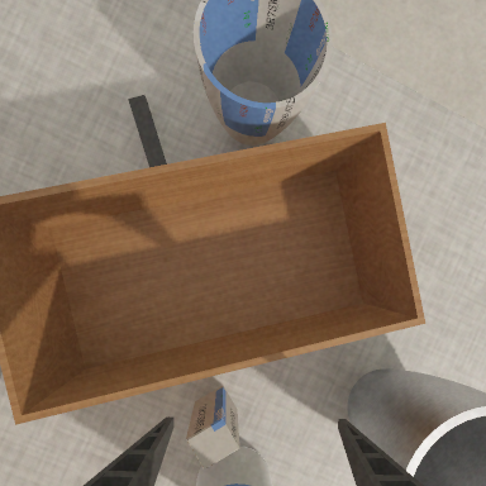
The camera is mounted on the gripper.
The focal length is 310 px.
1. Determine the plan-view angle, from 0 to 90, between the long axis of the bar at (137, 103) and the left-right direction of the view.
~73°
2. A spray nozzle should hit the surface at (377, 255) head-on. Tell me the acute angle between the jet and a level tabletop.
~0°
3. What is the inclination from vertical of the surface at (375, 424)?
~7°
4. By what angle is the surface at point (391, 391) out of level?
~81°
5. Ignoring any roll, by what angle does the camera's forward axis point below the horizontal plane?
~85°
